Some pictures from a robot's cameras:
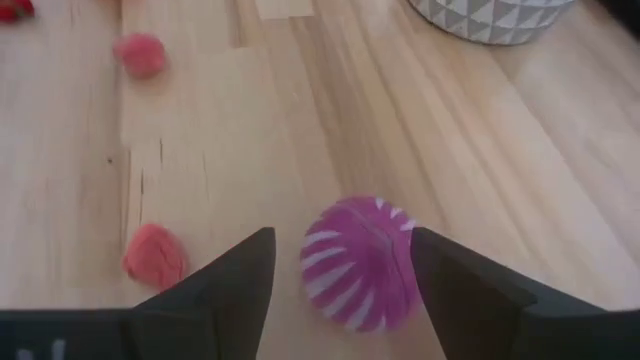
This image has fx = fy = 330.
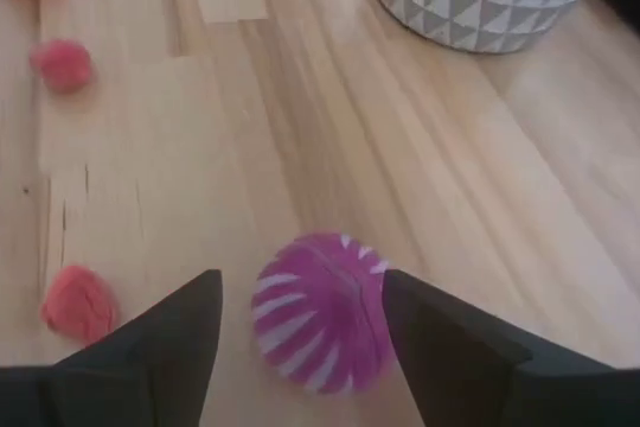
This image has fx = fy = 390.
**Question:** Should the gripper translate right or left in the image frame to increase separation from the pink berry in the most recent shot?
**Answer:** right

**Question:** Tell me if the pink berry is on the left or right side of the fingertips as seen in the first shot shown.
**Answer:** left

